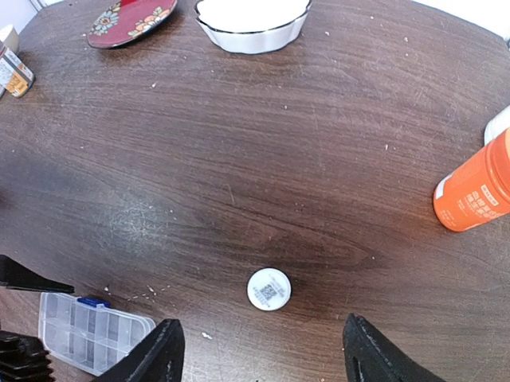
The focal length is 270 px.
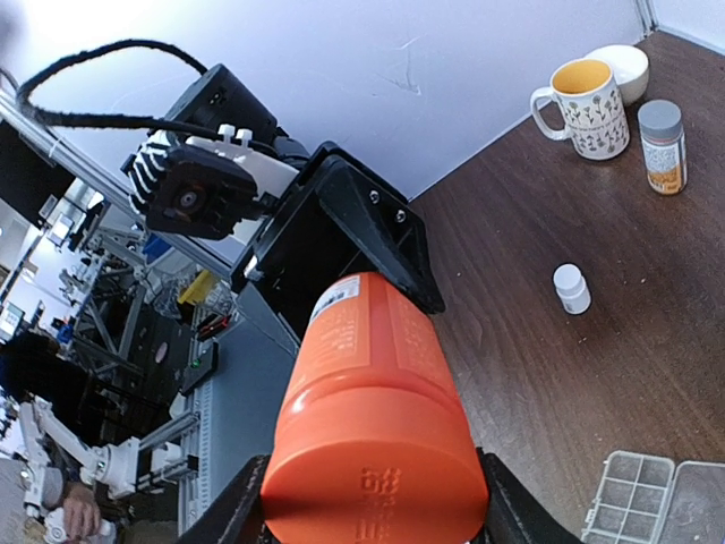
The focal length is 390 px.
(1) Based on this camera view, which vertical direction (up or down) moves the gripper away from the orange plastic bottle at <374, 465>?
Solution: down
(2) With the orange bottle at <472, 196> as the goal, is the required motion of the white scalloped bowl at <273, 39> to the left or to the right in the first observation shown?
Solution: right
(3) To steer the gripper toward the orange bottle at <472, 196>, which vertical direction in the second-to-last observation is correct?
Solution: up
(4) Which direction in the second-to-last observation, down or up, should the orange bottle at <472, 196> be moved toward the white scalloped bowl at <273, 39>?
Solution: up
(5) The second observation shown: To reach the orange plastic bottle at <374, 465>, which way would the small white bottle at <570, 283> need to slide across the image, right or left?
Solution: left
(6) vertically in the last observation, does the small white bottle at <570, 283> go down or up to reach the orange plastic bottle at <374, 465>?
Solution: down
